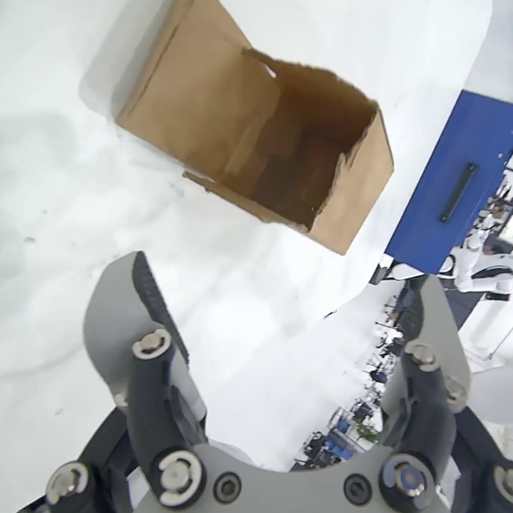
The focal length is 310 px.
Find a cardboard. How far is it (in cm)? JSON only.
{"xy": [286, 141], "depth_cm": 24.4}
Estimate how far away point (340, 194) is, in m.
0.190
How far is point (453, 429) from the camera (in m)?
0.073
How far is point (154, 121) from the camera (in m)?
0.151
